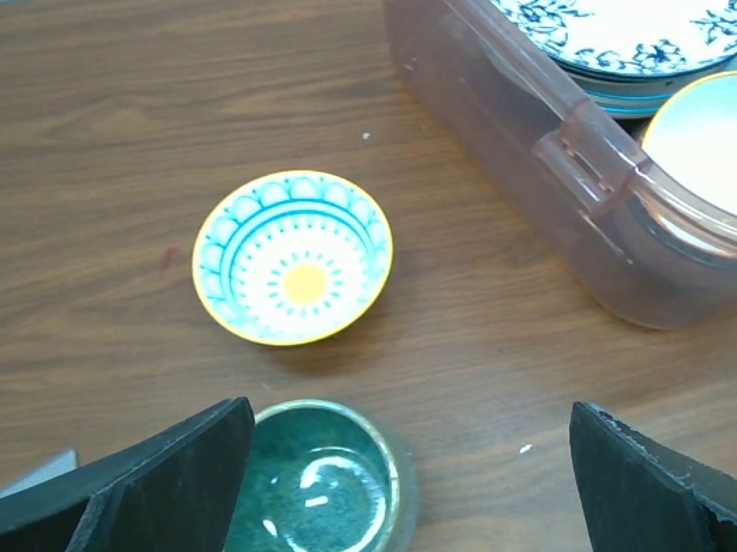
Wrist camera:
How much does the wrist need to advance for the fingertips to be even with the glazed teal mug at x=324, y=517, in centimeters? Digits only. 4.9
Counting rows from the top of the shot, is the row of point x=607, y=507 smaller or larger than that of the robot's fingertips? larger
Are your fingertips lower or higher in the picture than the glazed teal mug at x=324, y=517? higher
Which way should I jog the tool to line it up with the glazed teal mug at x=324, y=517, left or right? left
